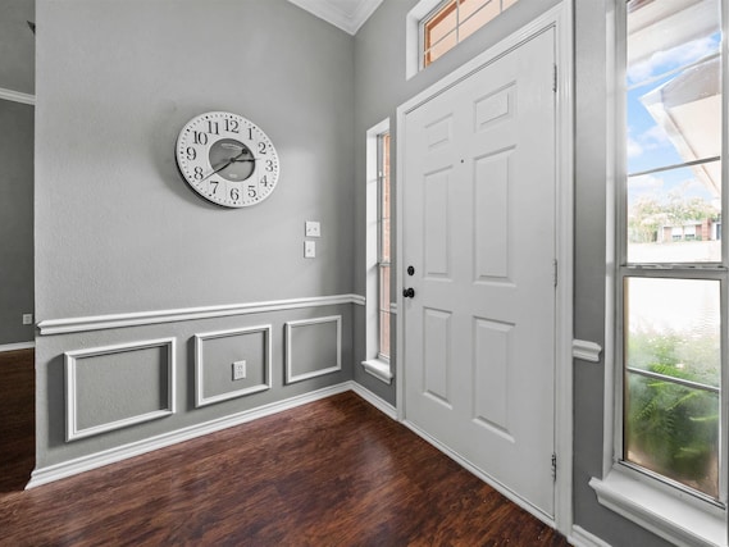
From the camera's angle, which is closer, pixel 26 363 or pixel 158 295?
pixel 158 295

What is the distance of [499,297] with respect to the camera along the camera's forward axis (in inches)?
58.1

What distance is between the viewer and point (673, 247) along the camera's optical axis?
1.01 metres

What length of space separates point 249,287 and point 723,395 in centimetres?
227

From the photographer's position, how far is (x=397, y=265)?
209 cm

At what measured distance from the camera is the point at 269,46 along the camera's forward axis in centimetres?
223

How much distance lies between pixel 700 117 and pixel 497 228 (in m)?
0.73

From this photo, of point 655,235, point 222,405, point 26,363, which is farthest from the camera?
point 26,363

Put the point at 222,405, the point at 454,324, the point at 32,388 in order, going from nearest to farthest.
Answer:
the point at 454,324
the point at 222,405
the point at 32,388

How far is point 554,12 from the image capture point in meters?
1.22

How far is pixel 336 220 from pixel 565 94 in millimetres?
1695

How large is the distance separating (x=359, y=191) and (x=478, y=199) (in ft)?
3.98

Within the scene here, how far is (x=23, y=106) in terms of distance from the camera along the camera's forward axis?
379 cm

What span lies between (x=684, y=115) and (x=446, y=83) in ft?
3.48

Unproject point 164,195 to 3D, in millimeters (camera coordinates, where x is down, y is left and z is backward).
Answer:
(-461, 1171, -1905)

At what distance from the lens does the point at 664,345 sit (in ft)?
3.41

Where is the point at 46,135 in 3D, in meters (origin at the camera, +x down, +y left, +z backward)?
(-0.68, 1.55, -1.61)

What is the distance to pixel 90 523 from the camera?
4.52 feet

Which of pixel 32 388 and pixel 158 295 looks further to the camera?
pixel 32 388

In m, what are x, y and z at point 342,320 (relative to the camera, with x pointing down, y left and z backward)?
(0.39, 0.17, -2.60)

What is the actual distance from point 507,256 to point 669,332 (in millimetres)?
615

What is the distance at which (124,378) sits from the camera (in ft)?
5.97

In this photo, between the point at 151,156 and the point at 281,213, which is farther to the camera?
the point at 281,213
